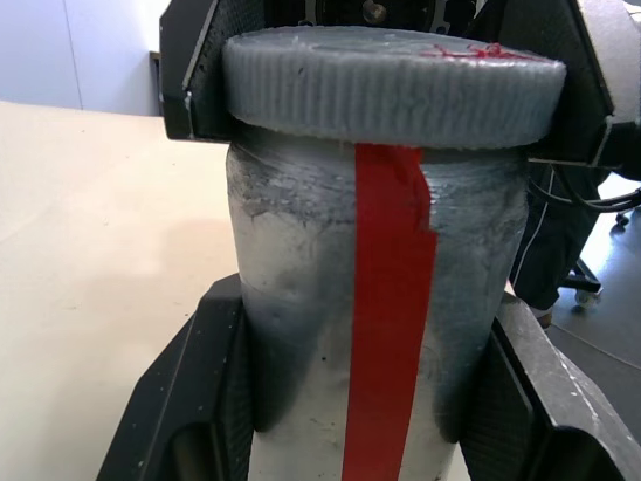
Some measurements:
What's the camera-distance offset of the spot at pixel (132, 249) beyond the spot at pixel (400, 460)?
Roughly 25.2 cm.

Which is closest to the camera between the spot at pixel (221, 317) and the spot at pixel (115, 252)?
The spot at pixel (221, 317).

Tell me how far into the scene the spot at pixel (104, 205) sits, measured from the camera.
Roughly 38.7 cm.

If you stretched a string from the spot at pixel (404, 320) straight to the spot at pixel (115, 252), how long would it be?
Roughly 30.4 cm.

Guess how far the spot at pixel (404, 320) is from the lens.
Roughly 6.1 cm.

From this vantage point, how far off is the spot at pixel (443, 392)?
Roughly 6.9 cm.

